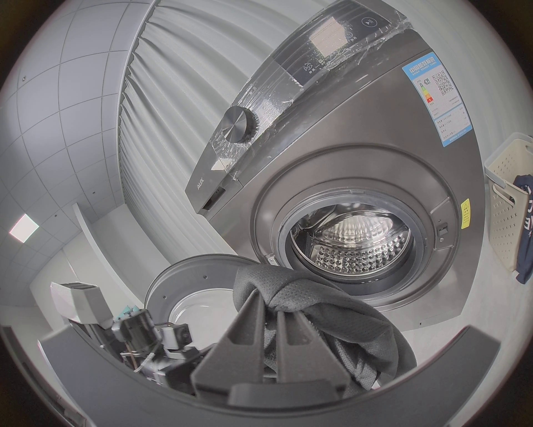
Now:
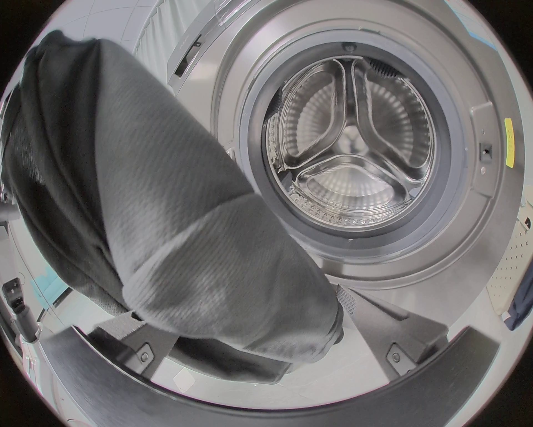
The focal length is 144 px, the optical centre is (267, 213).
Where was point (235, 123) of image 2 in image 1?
[273, 242]
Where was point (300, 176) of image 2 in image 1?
[315, 233]
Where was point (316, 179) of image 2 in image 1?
[329, 230]
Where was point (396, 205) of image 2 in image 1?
[396, 229]
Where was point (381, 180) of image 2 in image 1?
[379, 216]
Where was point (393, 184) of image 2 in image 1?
[389, 216]
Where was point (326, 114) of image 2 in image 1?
hidden
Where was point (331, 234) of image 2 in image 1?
[354, 281]
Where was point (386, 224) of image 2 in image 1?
[388, 266]
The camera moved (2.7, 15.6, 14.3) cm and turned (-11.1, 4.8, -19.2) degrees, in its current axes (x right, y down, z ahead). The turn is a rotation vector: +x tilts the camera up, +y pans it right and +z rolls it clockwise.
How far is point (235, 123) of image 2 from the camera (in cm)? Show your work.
Match in image 1: (273, 242)
Lens distortion: too large to triangulate
Depth: about 22.2 cm
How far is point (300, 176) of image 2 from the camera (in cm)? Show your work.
Match in image 1: (315, 233)
Lens distortion: small
Corrected for the turn = (315, 233) rotated by (11.1, -4.8, 19.2) degrees = (297, 217)
Disparity in y = 217 - 176 = 41 px
Pixels from centre = 217 - 213 = 4 px
Depth = (focal length * move down - pixels from centre * move ahead) / disparity = (144 * 15.6 - 4 * 14.3) / 41 = (2246.4 - 57.2) / 41 = 2189.2 / 41 = 53.4 cm
